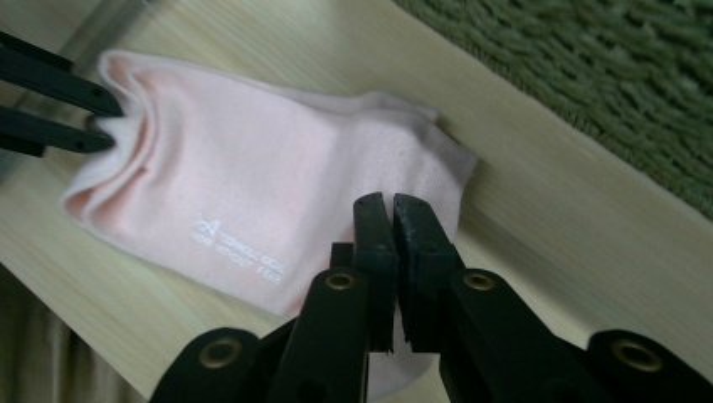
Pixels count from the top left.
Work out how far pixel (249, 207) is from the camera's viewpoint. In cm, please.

13.8 centimeters

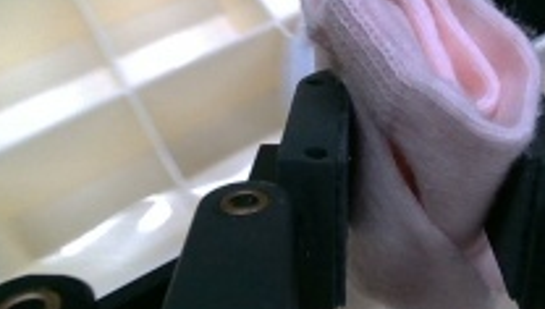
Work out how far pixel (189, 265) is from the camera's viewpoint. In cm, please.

6.5 centimeters

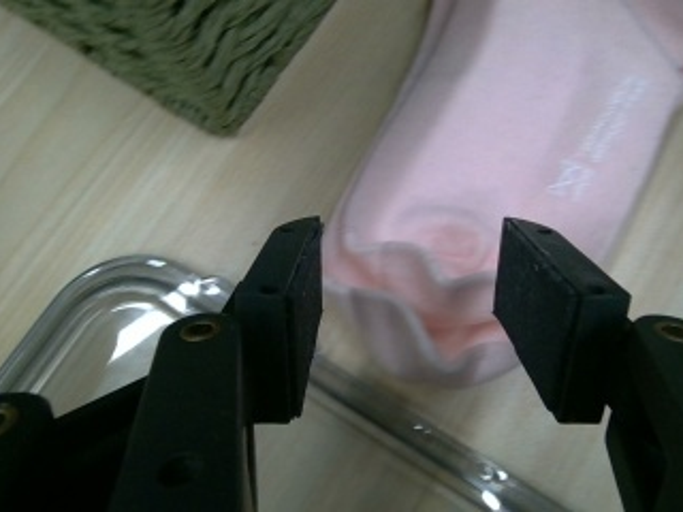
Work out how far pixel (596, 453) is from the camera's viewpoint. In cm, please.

12.9 centimeters

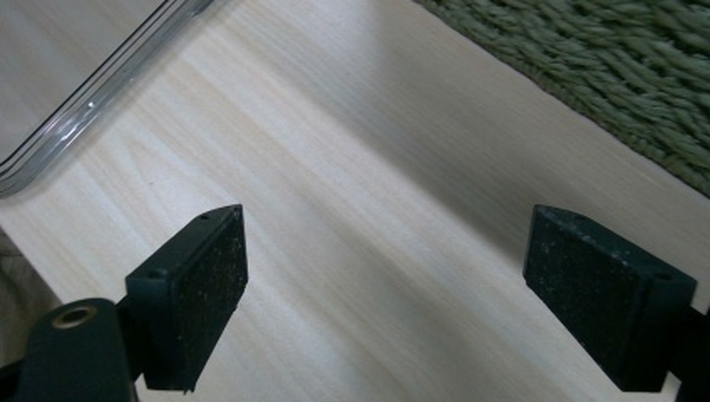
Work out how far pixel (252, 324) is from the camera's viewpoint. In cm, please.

13.6 centimeters

